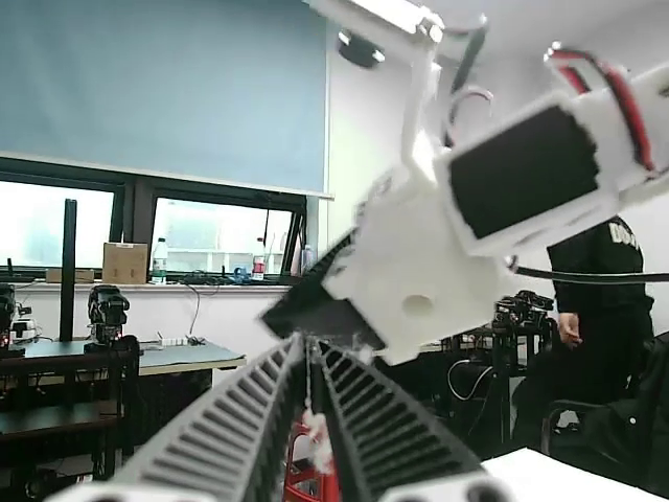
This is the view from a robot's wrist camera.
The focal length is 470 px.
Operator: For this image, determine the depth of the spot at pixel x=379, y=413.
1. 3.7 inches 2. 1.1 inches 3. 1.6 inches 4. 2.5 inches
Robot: 1
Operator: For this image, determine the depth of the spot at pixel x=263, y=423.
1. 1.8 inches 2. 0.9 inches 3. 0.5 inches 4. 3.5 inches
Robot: 4
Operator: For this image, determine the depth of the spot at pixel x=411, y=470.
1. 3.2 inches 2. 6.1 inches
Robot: 1
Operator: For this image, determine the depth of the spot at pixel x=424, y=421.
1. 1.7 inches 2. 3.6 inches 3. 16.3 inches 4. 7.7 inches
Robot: 2
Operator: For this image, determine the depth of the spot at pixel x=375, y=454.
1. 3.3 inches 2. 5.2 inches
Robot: 1
